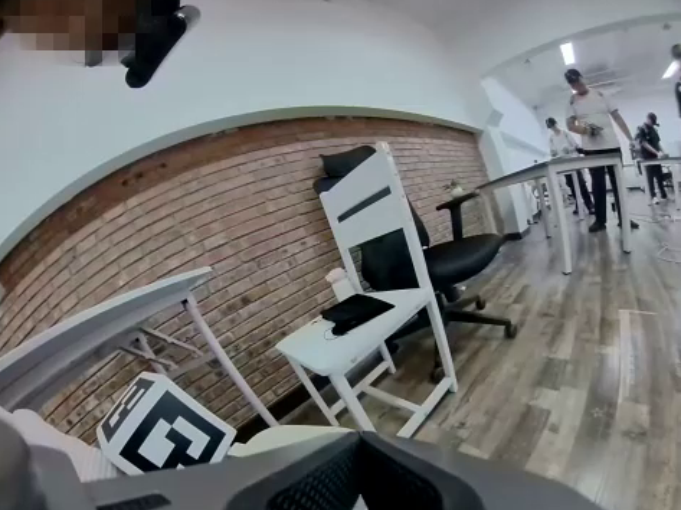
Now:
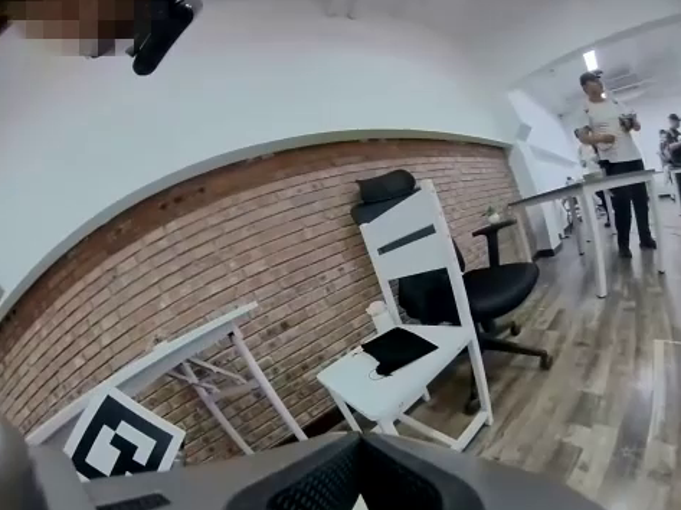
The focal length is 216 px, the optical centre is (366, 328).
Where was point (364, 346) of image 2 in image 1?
[324, 313]
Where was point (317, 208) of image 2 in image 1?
[279, 182]
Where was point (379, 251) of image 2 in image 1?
[338, 219]
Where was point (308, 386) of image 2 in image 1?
[272, 364]
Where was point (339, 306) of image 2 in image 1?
[301, 280]
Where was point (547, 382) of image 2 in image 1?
[512, 350]
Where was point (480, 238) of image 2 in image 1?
[443, 212]
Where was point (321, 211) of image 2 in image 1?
[284, 184]
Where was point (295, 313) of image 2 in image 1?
[256, 287]
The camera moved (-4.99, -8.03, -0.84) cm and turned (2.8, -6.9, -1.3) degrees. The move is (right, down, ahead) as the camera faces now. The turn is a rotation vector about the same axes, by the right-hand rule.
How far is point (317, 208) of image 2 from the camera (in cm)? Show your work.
In image 1: (279, 182)
Lens distortion: too large to triangulate
Depth ≈ 101.7 cm
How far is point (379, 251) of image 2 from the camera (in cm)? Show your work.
In image 1: (338, 219)
Lens distortion: too large to triangulate
Depth ≈ 78.4 cm
